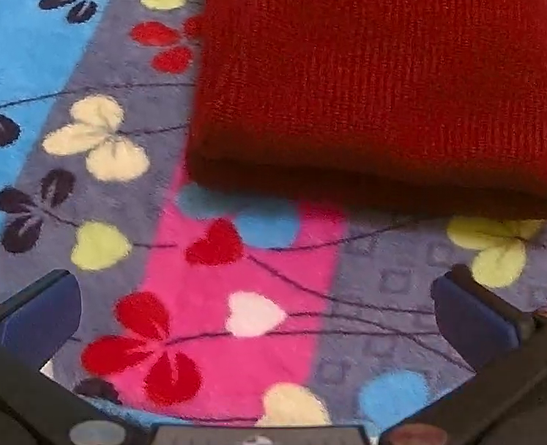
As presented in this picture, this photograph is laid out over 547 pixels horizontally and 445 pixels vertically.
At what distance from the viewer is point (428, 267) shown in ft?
1.109

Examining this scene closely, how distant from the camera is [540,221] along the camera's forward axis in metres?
0.351

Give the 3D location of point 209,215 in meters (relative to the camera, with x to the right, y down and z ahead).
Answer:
(-0.040, -0.004, 0.339)

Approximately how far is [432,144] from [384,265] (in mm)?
83

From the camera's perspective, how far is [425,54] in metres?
0.306

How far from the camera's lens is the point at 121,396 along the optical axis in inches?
11.66

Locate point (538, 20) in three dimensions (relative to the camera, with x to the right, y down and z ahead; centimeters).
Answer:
(18.2, -13.1, 32.0)

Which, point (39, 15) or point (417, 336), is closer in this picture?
point (417, 336)

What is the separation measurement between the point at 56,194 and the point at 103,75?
0.313ft

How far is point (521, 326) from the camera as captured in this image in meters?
0.100

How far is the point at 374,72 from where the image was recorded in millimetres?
303

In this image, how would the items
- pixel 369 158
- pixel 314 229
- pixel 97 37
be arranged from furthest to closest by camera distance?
pixel 97 37 → pixel 314 229 → pixel 369 158

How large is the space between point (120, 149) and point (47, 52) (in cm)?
10.7

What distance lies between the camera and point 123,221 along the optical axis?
1.097 feet

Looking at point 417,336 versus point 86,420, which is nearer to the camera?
point 86,420

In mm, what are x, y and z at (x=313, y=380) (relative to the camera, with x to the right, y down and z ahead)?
(23, 94, 313)

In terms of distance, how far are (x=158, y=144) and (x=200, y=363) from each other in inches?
5.66

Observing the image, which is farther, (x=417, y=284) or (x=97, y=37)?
(x=97, y=37)

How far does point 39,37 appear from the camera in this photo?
14.89 inches

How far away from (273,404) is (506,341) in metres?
0.224

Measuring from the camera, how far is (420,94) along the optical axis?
0.304 meters

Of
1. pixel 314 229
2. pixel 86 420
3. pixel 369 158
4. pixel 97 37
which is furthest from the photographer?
pixel 97 37

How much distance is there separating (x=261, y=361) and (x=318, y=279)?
6.1 cm
